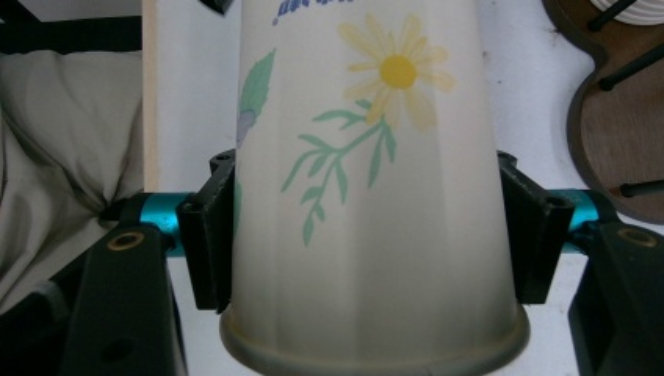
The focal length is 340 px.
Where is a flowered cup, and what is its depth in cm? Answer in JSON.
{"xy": [375, 290], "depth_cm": 5.2}
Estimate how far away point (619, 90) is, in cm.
20.0
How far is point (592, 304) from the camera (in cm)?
6.2
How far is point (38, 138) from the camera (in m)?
0.35
